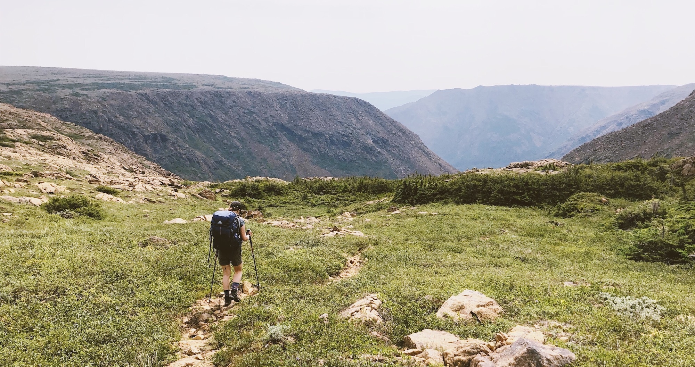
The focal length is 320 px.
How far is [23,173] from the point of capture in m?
28.0

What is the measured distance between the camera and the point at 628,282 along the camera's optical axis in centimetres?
1045

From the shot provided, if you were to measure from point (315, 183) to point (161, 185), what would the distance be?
20.7 m

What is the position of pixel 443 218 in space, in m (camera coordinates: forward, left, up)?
(24.06, -7.32, -2.67)

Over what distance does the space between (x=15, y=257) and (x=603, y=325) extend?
16.1 metres

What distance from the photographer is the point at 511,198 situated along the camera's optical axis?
2961cm

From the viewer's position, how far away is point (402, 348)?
6.70m

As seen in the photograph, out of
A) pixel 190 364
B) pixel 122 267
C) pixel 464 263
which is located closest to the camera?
pixel 190 364

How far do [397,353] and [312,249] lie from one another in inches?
358

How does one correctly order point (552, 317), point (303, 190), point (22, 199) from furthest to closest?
1. point (303, 190)
2. point (22, 199)
3. point (552, 317)

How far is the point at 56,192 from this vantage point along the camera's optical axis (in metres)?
23.4

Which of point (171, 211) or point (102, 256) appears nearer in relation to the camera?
point (102, 256)

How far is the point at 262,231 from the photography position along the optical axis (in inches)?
734

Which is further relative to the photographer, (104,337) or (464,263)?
(464,263)

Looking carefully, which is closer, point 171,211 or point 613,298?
point 613,298

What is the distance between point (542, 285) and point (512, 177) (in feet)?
78.5

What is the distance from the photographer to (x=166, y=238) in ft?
48.7

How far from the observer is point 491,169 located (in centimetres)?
4838

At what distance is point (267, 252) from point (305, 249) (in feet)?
6.21

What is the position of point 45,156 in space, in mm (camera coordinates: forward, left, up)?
(42188, 40298, 3573)

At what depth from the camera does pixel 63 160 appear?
4331 centimetres

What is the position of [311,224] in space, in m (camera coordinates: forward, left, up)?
(24.05, 2.71, -3.09)

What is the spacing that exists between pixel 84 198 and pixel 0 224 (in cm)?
687
